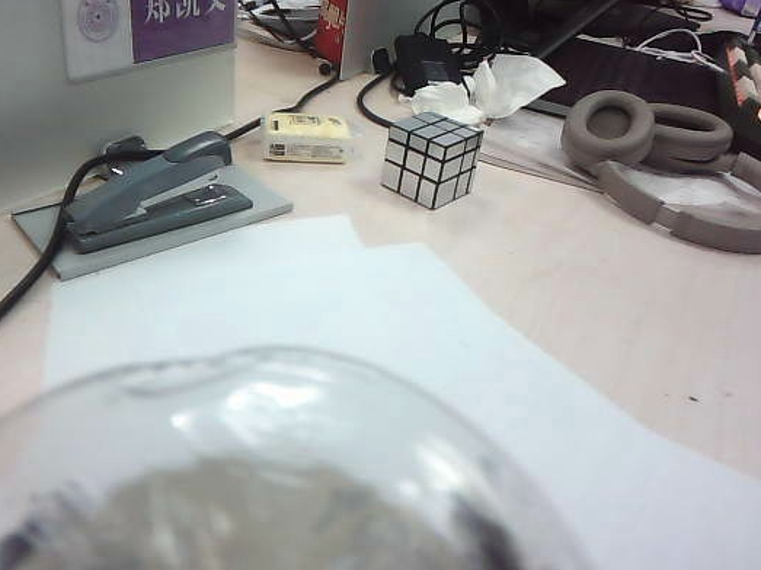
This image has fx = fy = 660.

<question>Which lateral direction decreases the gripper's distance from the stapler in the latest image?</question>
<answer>left</answer>
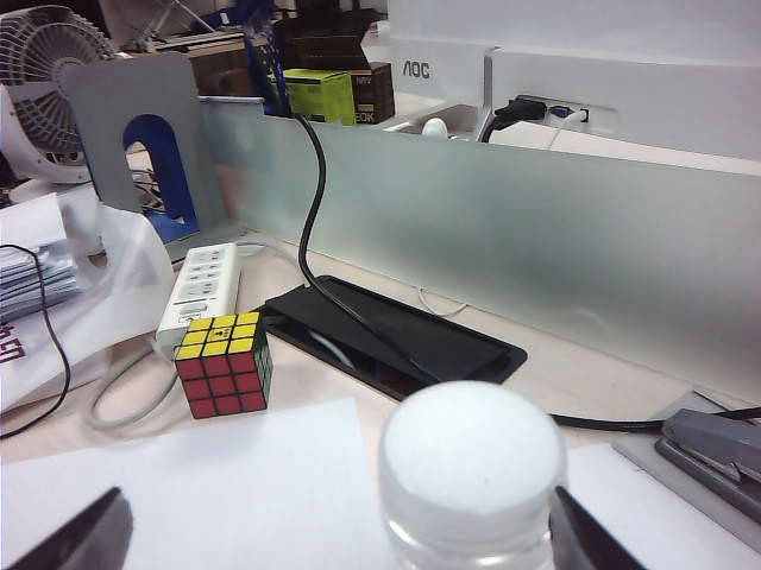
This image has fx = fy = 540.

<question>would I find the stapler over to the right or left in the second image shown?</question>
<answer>right</answer>
